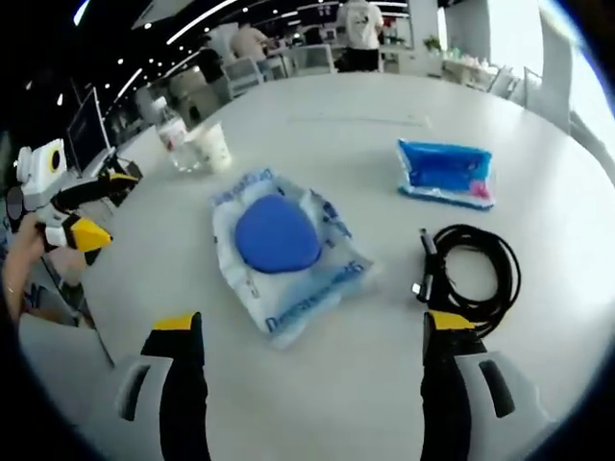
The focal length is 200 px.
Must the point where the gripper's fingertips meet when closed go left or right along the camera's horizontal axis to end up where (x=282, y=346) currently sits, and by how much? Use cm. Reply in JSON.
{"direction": "left", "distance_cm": 3.5}

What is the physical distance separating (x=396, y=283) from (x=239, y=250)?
150 mm

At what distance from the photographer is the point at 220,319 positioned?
0.162m

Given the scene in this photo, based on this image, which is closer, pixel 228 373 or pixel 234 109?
pixel 228 373

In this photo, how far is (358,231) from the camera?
0.197 m

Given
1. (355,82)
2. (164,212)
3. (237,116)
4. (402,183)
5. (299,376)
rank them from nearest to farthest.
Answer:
(299,376) < (402,183) < (164,212) < (237,116) < (355,82)

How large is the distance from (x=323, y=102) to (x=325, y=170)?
12.43 inches

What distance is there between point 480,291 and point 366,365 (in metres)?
0.120

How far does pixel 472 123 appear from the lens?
1.018 feet

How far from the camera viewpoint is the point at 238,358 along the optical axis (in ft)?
0.450

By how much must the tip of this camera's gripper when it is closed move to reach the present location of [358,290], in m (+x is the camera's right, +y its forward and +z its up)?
(0.028, 0.032, 0.003)

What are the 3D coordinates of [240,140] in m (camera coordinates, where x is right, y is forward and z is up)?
(-0.154, 0.396, 0.187)

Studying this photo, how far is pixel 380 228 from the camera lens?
19.5cm

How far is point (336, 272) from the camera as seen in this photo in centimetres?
16.4

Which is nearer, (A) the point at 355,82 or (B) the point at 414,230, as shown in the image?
(B) the point at 414,230

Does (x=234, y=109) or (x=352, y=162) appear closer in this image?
(x=352, y=162)

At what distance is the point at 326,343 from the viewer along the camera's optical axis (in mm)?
137

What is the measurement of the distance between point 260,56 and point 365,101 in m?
2.808

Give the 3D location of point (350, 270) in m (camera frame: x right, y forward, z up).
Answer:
(0.031, 0.158, -0.035)

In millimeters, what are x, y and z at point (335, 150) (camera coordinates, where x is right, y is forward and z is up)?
(37, 296, 117)

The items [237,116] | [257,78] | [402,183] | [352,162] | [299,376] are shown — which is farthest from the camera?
[257,78]

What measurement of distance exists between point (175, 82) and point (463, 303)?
5394 millimetres

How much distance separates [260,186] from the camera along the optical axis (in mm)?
257

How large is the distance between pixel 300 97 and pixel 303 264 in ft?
1.833

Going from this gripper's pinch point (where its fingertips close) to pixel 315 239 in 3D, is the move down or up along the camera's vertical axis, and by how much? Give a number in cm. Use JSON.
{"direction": "up", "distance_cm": 4.4}

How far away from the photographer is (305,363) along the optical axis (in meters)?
0.130

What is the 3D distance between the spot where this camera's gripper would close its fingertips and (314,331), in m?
0.033
